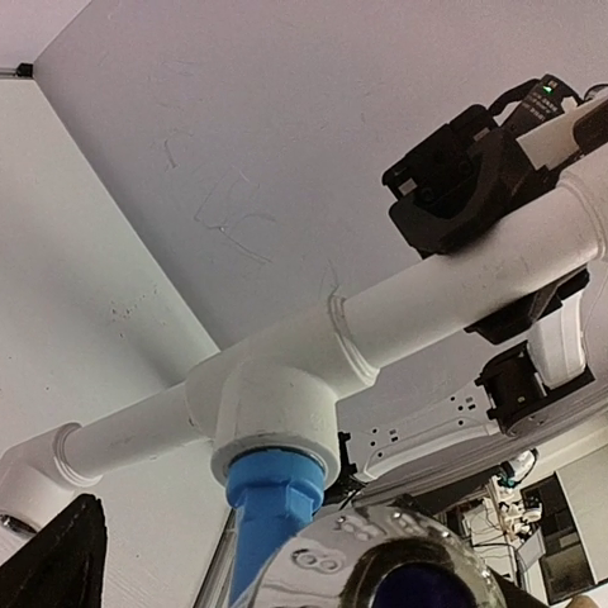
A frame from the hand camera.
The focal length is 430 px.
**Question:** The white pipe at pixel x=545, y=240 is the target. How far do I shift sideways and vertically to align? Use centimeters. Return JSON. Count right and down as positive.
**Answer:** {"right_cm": 8.6, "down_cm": -5.7}

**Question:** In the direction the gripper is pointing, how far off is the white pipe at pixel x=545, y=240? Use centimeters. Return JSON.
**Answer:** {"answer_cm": 4.0}

